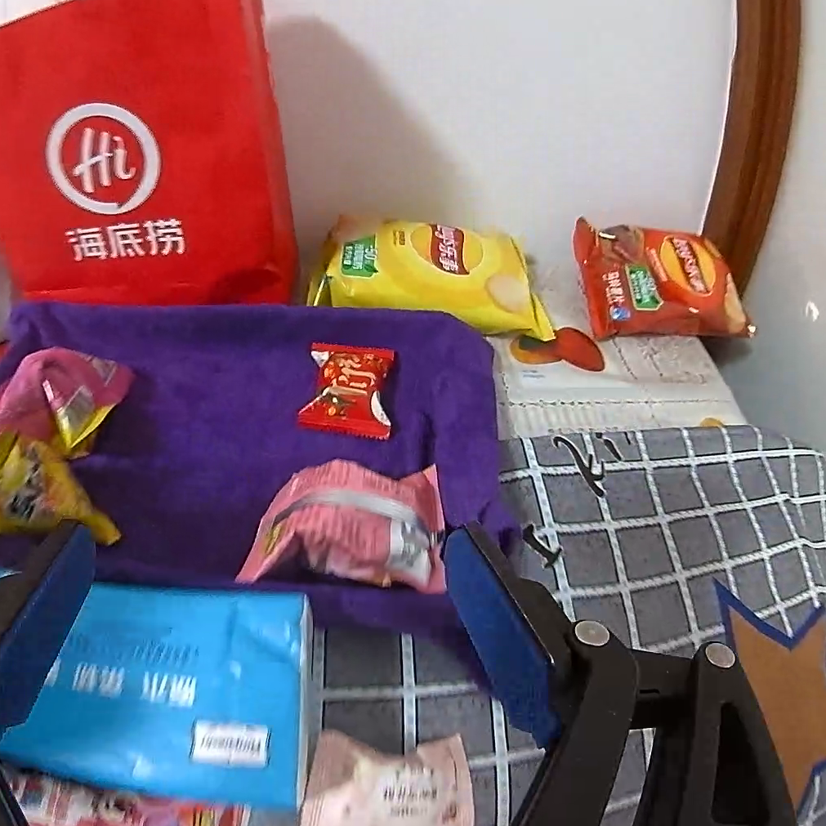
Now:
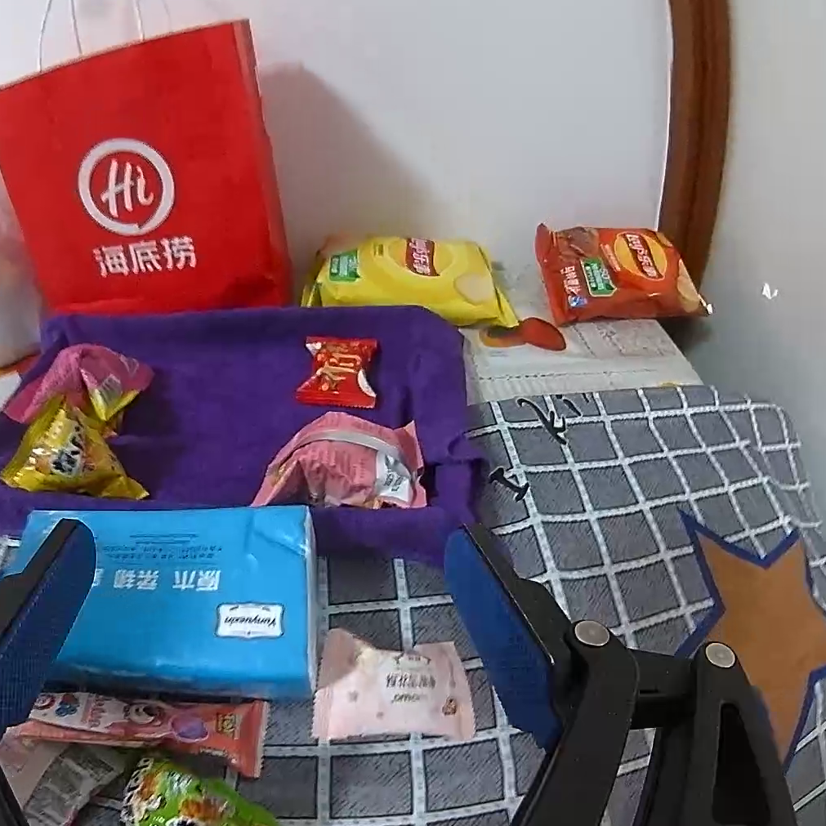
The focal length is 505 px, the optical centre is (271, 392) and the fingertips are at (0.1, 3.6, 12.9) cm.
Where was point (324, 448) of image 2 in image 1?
[329, 516]
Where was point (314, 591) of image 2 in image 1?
[309, 704]
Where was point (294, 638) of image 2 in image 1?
[281, 768]
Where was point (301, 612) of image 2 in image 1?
[290, 735]
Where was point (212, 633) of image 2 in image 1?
[187, 757]
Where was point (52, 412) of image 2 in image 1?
[7, 444]
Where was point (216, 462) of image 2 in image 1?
[202, 498]
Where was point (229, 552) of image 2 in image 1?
[208, 656]
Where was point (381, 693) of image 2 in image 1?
[376, 807]
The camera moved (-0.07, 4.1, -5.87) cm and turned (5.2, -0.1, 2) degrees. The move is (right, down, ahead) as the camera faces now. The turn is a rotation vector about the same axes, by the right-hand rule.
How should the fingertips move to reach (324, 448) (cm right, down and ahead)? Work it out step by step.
Match in image 1: (329, 516)
Lens distortion: small
With the camera's turn undone = (329, 516) rotated by (-5.2, 0.1, -2) degrees = (337, 564)
Parallax in y = 564 − 448 = 116 px
Pixels from centre = 564 − 392 = 172 px
Depth = (focal length × move down − pixels from centre × move ahead) ÷ parallax = (505 × 4.1 − 172 × (-5.87)) ÷ 116 = (2070.5 − (-1009.64)) ÷ 116 = 3080.14 ÷ 116 = 26.6 cm
Right of the camera = (x − centre x) × depth ÷ focal length = (324 − 271) × 26.6 ÷ 505 = 2.8 cm
Down from the camera = (y − centre y) × depth ÷ focal length = (448 − 392) × 26.6 ÷ 505 = 2.9 cm
Offset = (right, down, depth) − fingertips = (2.8, 2.9, 26.6) − (0.1, 3.6, 12.9) = (2.7, -0.7, 13.7) cm
Would the fingertips close on that exact spot? no
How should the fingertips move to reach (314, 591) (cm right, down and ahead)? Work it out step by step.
Match in image 1: (309, 704)
Lens distortion: too large to triangulate
Estimated depth ≈ 20.7 cm
Right of the camera ≈ 1.9 cm
Down from the camera ≈ 8.7 cm
Offset = (right, down, depth) − fingertips = (1.9, 8.7, 20.7) − (0.1, 3.6, 12.9) = (1.8, 5.1, 7.8) cm
Would the fingertips close on that exact spot? no
